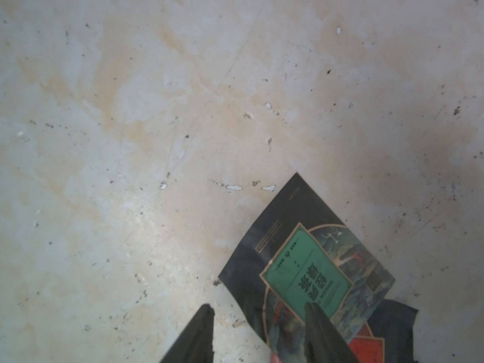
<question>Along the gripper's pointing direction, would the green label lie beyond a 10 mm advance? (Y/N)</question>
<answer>Y.</answer>
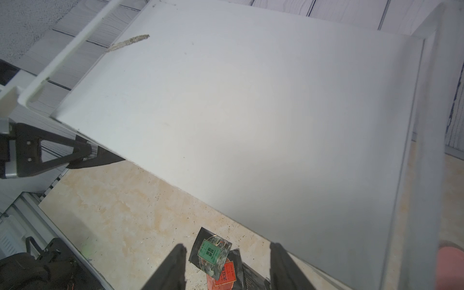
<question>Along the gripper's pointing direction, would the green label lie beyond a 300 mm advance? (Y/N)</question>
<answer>N.</answer>
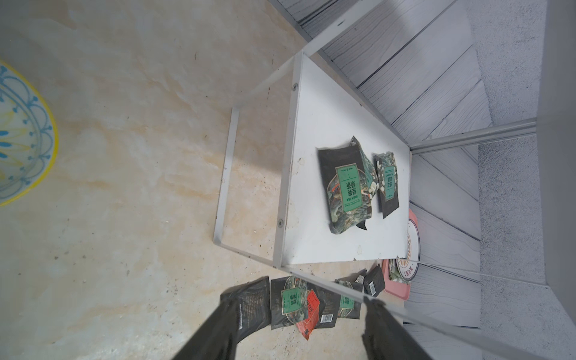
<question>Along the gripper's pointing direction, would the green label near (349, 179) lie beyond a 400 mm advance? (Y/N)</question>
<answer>N.</answer>
